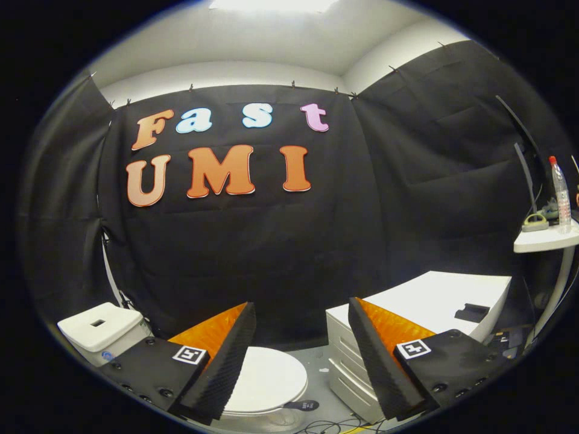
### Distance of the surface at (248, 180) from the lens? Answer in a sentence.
The surface at (248, 180) has a depth from the camera of 106.1 centimetres.

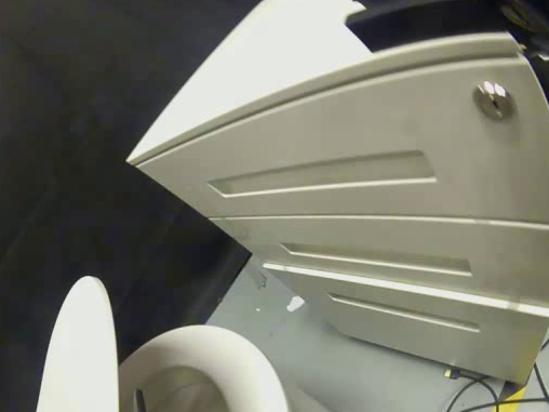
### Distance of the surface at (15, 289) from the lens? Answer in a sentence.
The surface at (15, 289) has a depth from the camera of 75.3 centimetres.

